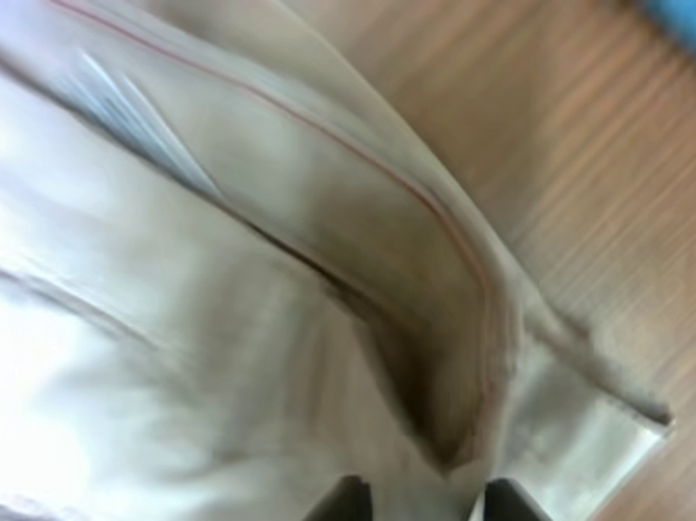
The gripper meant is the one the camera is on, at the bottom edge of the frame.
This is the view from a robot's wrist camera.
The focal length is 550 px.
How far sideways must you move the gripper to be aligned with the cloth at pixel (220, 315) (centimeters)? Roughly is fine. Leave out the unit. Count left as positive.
6
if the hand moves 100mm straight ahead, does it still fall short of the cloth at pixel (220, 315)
no
